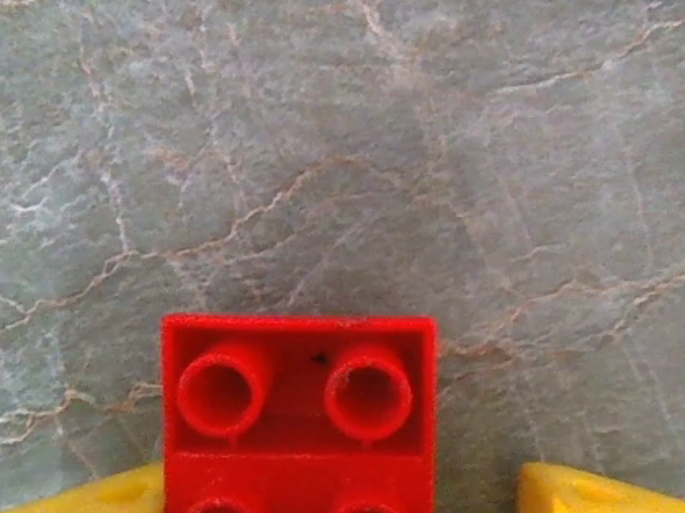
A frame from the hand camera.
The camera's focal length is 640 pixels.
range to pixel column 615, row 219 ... 8.8cm
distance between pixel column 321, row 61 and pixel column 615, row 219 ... 4.7cm
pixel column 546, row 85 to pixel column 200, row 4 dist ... 4.9cm
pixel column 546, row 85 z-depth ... 8.7cm
